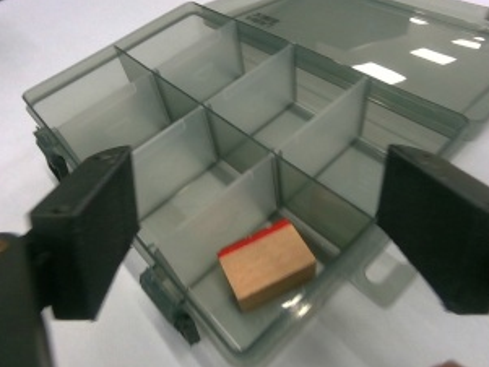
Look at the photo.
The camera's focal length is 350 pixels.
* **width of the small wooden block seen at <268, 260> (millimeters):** 34
